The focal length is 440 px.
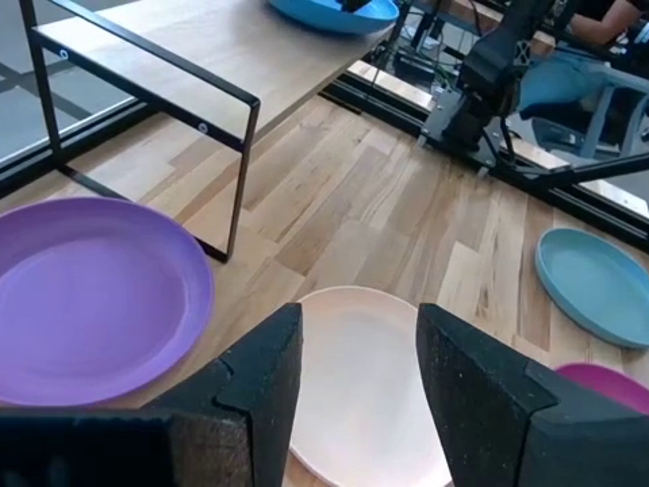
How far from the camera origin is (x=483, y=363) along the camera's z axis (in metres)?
0.073

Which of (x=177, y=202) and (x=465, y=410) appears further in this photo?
(x=177, y=202)

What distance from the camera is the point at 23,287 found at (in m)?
0.348

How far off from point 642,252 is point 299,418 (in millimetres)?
642

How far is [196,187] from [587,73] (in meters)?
2.070

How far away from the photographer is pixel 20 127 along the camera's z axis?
1.740m

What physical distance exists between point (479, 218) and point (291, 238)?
0.942 feet

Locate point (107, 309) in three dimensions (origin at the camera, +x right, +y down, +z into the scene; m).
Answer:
(-0.177, 0.054, 0.356)

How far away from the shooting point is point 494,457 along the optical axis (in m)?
0.069

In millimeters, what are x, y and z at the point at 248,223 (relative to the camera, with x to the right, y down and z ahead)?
(-82, -21, 472)

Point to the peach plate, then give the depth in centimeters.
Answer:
[364,379], 38.1 centimeters

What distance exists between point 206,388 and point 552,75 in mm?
2326

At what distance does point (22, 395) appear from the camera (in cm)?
28.7

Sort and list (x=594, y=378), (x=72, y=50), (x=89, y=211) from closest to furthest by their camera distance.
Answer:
(x=72, y=50), (x=89, y=211), (x=594, y=378)

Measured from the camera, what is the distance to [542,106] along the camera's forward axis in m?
2.094

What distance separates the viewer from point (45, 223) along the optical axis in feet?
1.236

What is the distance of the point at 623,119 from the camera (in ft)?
6.506

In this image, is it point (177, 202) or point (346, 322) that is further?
point (177, 202)
